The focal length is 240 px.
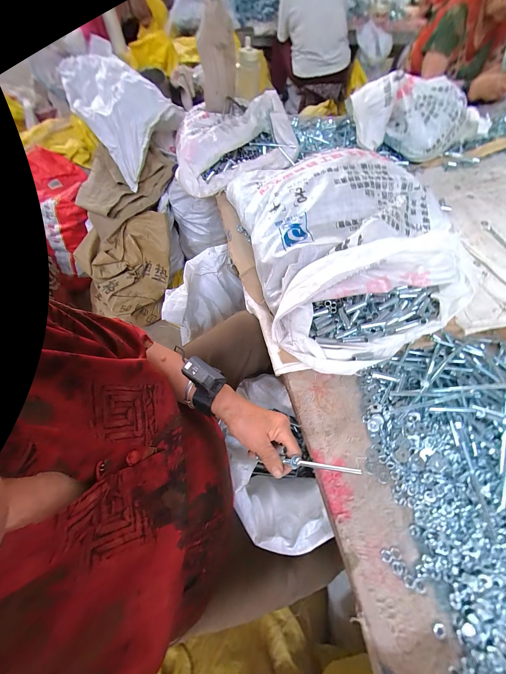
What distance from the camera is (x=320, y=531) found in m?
0.390

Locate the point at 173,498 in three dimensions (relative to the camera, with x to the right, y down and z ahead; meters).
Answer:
(-0.085, 0.172, 0.255)

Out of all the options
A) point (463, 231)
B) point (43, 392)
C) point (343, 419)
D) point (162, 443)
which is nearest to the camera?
point (43, 392)

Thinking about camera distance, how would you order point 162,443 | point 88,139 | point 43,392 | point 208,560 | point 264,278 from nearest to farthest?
1. point 43,392
2. point 162,443
3. point 208,560
4. point 264,278
5. point 88,139

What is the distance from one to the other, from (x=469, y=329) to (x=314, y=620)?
78.5 centimetres

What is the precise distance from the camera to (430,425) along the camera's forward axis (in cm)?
38.3

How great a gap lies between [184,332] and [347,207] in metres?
0.557

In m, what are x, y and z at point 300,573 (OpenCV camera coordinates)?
(0.088, 0.438, 0.442)

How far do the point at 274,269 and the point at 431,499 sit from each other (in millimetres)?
439

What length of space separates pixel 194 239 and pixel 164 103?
1.339 feet

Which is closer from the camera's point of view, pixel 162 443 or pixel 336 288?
pixel 162 443

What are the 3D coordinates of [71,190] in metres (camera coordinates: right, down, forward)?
(-0.628, -0.507, 0.828)

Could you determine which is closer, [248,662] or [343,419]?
[343,419]

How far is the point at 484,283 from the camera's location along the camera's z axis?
590 mm

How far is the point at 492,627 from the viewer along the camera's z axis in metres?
0.274

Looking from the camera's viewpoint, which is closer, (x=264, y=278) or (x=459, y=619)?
(x=459, y=619)

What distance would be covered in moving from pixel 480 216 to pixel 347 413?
796mm

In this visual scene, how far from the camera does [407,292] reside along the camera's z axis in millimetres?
482

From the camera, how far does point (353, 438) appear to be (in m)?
0.388

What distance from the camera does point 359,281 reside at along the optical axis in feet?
1.454

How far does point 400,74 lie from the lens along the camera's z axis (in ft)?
2.268

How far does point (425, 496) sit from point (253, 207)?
62.0 cm

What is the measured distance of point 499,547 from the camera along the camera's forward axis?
0.999 ft
